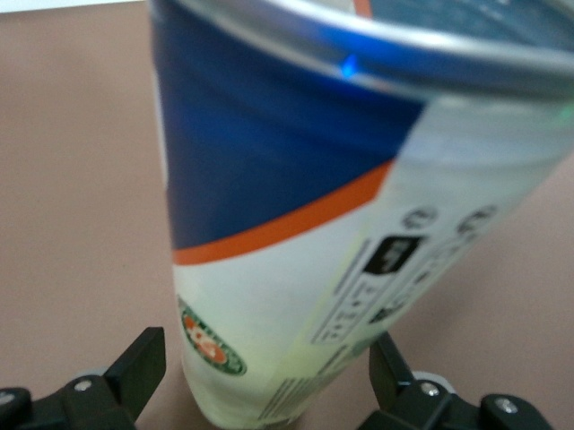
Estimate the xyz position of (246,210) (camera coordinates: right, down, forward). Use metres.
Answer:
(-0.010, -0.002, 0.080)

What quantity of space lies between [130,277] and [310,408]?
14.0cm

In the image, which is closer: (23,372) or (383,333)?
(383,333)

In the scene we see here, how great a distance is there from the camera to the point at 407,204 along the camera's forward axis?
77 mm

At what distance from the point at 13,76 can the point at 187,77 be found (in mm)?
365

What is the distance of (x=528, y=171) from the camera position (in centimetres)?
14.6

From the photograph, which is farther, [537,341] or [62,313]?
[537,341]

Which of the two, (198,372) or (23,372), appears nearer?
(198,372)

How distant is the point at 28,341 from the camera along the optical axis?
0.631 ft

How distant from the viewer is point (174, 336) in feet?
0.688

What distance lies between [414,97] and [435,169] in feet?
0.076

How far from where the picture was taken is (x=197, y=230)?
0.296 ft

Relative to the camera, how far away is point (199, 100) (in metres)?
0.079

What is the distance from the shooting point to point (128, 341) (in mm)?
203

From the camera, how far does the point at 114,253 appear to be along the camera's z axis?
23.6cm

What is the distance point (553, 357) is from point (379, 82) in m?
0.269

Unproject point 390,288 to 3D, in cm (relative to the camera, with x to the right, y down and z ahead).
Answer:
(2.6, 1.8, 8.9)

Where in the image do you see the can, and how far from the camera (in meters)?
(287,225), 0.078 meters
